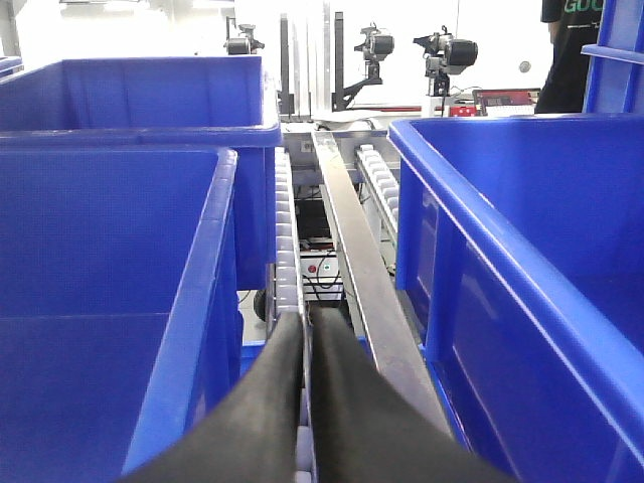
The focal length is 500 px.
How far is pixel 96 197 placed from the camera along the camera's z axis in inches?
16.10

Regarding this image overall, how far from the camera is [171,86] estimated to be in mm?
821

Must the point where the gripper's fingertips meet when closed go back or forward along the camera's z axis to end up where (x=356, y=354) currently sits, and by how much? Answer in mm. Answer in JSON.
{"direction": "back", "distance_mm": 25}

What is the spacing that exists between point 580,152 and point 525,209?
0.07 m

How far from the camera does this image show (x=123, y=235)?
42.4 cm

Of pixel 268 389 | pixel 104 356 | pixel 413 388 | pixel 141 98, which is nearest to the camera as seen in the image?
pixel 268 389

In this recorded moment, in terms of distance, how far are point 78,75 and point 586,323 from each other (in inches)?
32.49

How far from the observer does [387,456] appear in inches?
2.47

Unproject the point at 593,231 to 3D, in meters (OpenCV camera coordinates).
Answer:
(0.280, 0.011, 0.502)

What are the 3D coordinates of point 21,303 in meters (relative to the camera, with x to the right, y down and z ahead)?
(-0.292, 0.083, 0.503)

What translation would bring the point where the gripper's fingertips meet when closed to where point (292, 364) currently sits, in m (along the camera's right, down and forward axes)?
(-0.004, -0.003, -0.028)

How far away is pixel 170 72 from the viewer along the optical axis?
32.10 inches

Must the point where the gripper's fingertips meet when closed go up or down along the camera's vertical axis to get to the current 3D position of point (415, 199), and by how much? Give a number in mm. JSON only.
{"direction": "up", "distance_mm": 48}

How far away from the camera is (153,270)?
0.44 m

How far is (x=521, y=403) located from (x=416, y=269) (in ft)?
0.65

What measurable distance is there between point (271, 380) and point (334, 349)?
1.6 cm

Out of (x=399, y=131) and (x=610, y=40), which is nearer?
(x=399, y=131)

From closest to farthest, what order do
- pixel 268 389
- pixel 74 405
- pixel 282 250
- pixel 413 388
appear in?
pixel 268 389 → pixel 413 388 → pixel 74 405 → pixel 282 250

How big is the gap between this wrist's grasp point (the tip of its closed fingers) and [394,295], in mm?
331

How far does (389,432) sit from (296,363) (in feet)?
0.10

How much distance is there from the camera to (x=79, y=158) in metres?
0.40

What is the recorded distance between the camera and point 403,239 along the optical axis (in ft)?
1.51

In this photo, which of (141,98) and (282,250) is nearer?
(282,250)

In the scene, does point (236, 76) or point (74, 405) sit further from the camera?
point (236, 76)

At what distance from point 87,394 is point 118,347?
7.3 cm

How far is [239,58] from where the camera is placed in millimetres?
827

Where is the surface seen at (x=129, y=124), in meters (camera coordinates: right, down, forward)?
(-0.312, -0.164, 0.853)
